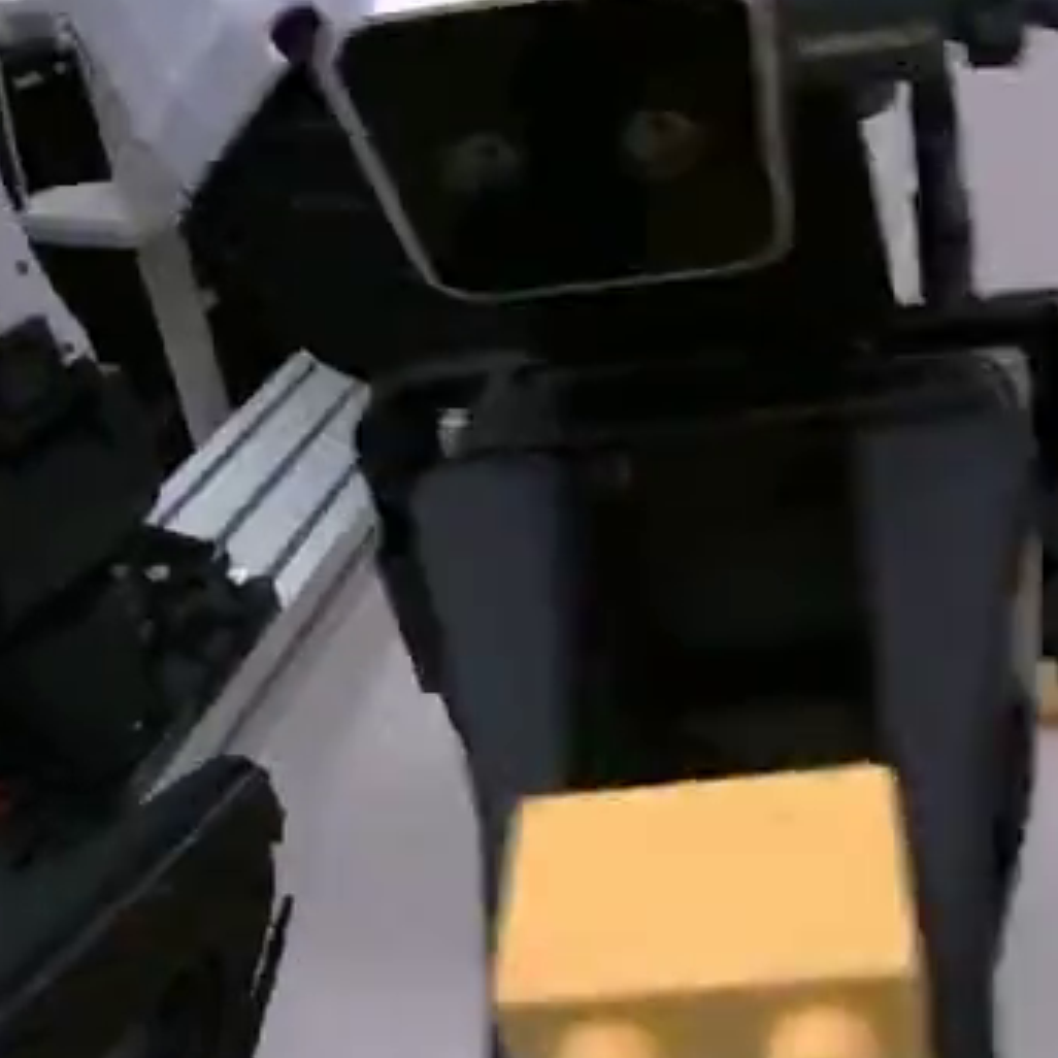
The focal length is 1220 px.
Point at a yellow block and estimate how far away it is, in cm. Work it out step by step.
Pixel: (706, 938)
Opposite edges: (495, 968), (918, 930)
Size in pixels = sqrt((918 - 495)**2 + (968 - 930)**2) = 425 px
True size ~ 3.1 cm
Depth = focal length * true size / size in pixels = 1220 * 3.1 / 425 = 8.9 cm
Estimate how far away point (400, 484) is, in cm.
16.7
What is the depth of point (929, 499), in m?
0.134
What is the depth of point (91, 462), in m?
0.403
